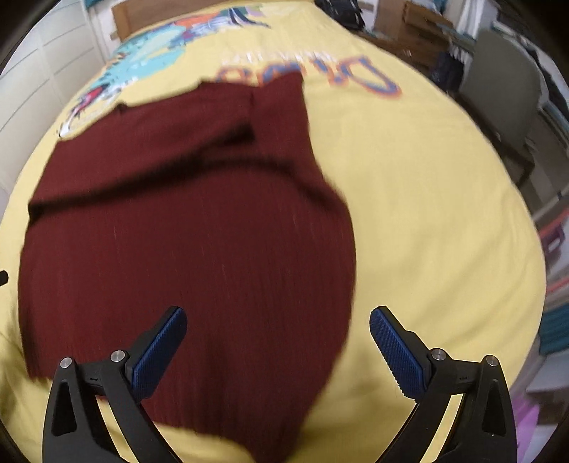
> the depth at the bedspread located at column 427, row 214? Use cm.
19.5
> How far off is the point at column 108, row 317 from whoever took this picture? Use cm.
15.0
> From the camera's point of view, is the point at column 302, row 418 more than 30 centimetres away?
no
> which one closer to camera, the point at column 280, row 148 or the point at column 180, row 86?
point at column 280, row 148
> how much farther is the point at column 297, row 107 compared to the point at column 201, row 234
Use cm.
5.3
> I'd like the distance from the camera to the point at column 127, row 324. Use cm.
14.9
